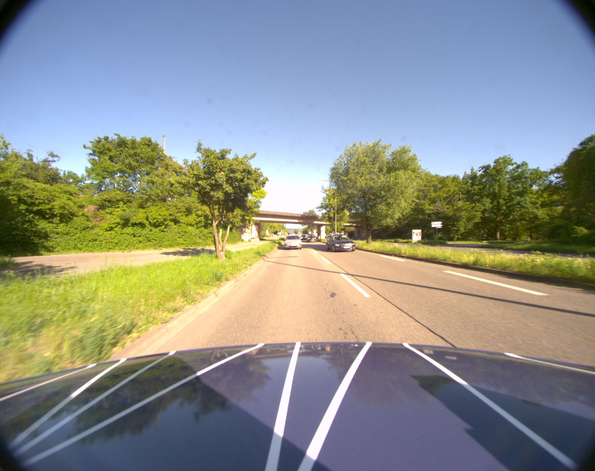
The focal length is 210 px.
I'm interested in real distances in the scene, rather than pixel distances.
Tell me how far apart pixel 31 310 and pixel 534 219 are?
2343 inches

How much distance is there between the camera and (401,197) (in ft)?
54.3

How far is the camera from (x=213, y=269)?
824 centimetres

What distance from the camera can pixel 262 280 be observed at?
8.04 metres

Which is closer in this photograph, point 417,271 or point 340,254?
point 417,271

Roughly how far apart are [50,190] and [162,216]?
657 cm

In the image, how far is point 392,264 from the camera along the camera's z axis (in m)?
10.9

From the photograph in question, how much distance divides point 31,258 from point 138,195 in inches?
309

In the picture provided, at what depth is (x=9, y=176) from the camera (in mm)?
12550

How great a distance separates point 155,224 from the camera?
18.5 m

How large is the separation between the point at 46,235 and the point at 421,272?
22.4m

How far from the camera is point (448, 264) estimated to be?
9.12 meters

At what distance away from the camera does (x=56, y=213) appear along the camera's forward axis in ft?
45.1

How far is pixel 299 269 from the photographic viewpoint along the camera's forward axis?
406 inches

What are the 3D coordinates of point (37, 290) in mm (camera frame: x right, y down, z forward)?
(-6402, 1297, 5133)

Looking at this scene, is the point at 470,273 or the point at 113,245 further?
the point at 113,245

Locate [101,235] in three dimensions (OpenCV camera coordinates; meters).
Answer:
(-15.38, -0.21, 16.33)

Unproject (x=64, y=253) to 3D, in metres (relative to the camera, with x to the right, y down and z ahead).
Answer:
(-15.75, 1.02, 14.05)

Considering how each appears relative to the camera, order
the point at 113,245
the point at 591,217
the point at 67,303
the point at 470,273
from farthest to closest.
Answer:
the point at 591,217, the point at 113,245, the point at 470,273, the point at 67,303

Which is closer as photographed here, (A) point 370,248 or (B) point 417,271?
(B) point 417,271

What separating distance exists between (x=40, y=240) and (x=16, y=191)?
3.22m

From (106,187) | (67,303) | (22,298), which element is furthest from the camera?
(106,187)

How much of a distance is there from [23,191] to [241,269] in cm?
1495
